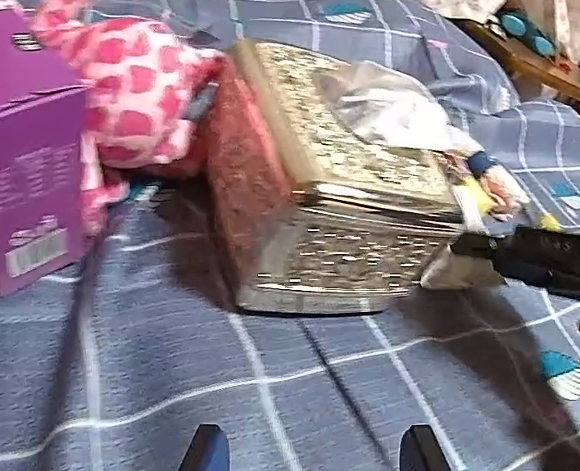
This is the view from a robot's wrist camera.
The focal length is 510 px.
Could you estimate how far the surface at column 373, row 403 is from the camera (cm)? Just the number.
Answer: 27.8
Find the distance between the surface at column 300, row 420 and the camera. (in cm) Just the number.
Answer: 25.4
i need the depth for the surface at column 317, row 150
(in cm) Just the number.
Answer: 25.2
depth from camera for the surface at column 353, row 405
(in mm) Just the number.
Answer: 272
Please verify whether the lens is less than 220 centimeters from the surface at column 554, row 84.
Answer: yes
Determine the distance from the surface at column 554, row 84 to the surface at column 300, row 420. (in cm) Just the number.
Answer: 116.2
